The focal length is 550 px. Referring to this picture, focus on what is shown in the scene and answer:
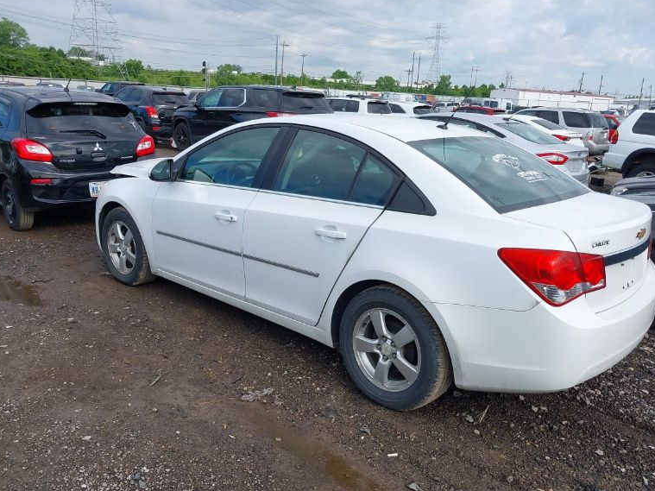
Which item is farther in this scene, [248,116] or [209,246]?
[248,116]

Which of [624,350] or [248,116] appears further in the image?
[248,116]

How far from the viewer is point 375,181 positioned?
3291 millimetres

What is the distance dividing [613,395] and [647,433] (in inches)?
16.2

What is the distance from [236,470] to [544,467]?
1.55 m

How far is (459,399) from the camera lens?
11.1ft

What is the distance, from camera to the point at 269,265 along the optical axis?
3.68 m

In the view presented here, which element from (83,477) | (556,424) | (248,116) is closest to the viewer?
(83,477)

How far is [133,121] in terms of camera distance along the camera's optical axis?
7654mm

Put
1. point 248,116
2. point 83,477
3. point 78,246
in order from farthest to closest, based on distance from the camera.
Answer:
point 248,116, point 78,246, point 83,477

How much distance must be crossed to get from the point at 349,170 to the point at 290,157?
538 millimetres

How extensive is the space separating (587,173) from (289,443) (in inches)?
347

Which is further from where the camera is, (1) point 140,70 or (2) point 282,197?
(1) point 140,70

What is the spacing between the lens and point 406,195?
3.12 m

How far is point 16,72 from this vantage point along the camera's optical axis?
165ft

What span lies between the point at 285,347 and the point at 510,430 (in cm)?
166

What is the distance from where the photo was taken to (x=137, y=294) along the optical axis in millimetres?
4941

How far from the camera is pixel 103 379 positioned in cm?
353

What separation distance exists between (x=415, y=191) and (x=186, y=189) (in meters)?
2.06

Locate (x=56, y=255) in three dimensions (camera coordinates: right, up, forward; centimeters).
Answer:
(-295, -11, 607)

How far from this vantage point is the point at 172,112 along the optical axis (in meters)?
17.0

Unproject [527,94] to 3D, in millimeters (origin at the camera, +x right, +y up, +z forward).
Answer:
(22910, 17270, 62981)

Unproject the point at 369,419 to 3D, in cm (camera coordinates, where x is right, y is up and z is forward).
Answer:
(24, -100, 313)
